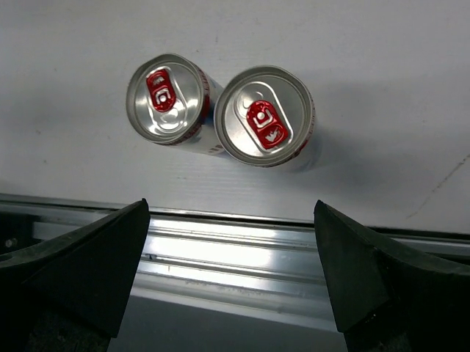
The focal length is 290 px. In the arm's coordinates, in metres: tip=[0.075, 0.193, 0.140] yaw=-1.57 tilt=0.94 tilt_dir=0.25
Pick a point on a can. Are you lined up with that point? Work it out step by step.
Can: at (172, 97)
Spot straight below the gripper: (282, 196)
Offset right in the picture ≈ -0.035 m
Offset up in the picture ≈ 0.062 m
Picture right, in the arm's axes = (cos(yaw), sin(yaw)) = (cos(-1.57), sin(-1.57)) = (0.001, -1.000)
Picture up, in the arm's axes = (-sin(yaw), cos(yaw)) = (1.000, 0.001)
Move = offset right * picture right + offset up * picture up = -0.035 * (0.001, -1.000) + 0.062 * (1.000, 0.001) = (0.062, 0.035) m
New position = tip + move = (0.075, 0.193) + (0.062, 0.035) = (0.137, 0.228) m
Distance to move = sqrt(0.062^2 + 0.035^2) = 0.071 m
Lined up (within 0.02 m)? 0.071 >= 0.02, so no
